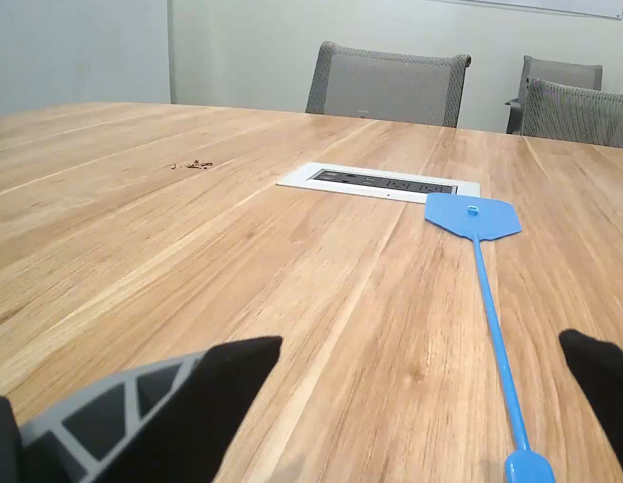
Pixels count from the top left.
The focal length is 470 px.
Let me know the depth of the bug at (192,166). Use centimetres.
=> 64 centimetres
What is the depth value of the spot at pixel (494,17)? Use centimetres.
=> 240 centimetres
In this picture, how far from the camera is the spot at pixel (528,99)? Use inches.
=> 41 inches
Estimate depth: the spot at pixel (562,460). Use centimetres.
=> 19 centimetres
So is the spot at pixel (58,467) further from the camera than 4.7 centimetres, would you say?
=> Yes
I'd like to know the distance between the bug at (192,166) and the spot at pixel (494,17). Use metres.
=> 2.41 metres
